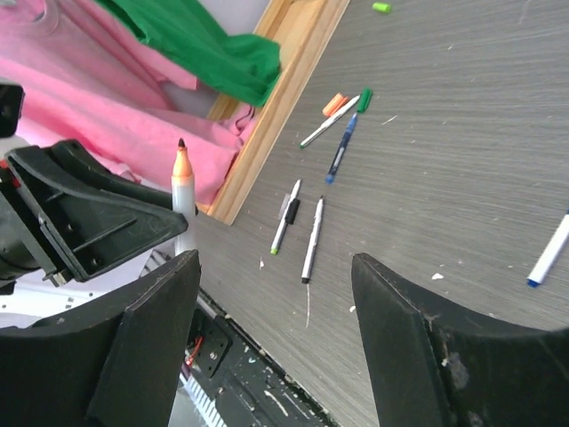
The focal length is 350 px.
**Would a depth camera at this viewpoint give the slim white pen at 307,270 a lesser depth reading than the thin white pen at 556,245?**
No.

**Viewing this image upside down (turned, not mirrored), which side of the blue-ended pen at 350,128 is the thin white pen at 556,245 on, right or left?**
Left.

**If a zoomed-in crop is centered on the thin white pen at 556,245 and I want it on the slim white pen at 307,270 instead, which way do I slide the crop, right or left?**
Left.

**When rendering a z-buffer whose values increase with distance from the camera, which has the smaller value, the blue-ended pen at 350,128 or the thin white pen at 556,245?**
The thin white pen.

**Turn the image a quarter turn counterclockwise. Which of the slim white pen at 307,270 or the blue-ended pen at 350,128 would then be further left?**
The blue-ended pen.

